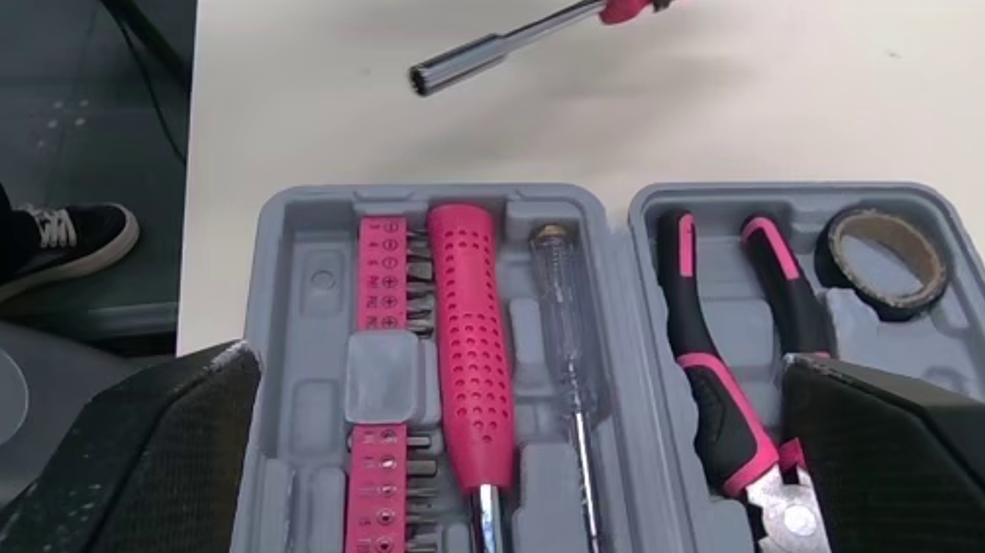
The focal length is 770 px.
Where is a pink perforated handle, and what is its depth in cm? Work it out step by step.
Location: (475, 385)
Edge pixels: (437, 350), (506, 344)
Size in pixels = sqrt((506 - 437)^2 + (350 - 344)^2) = 69 px
True size ≈ 2.2 cm
Distance = focal length * true size / size in pixels = 770 * 2.2 / 69 = 24.6 cm
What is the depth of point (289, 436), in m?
0.234
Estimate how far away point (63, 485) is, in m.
0.062
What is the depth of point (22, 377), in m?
0.330
